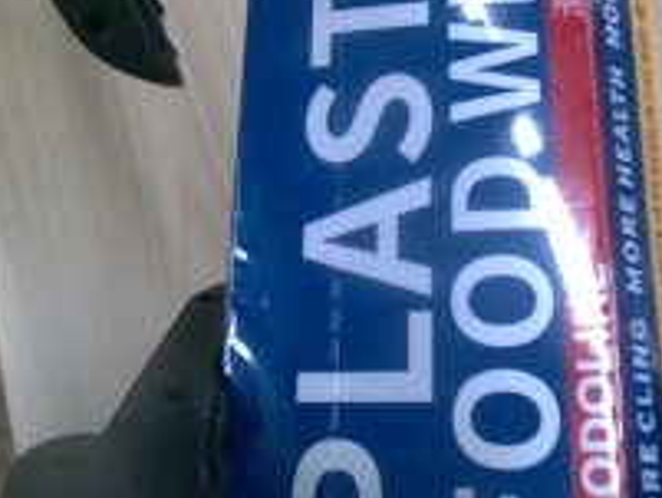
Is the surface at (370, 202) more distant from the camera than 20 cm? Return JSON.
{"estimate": false}
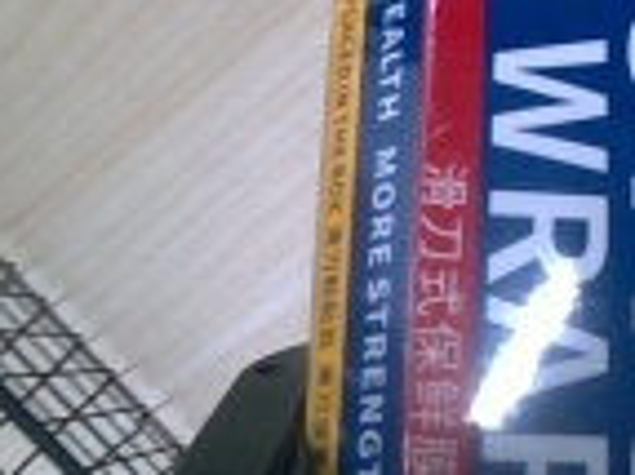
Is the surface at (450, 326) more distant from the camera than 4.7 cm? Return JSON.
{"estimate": true}
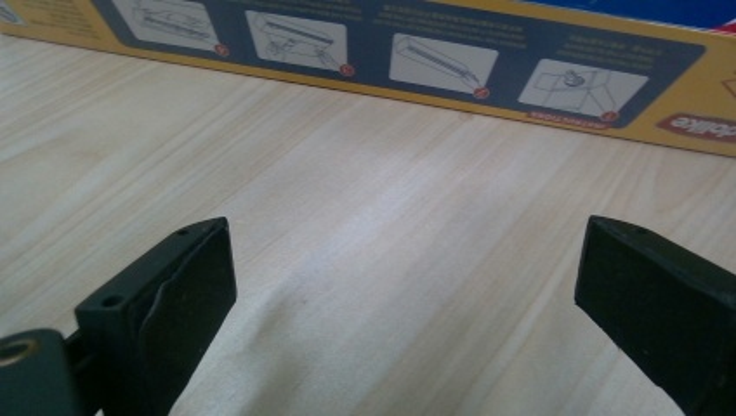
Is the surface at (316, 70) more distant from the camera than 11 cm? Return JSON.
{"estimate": true}
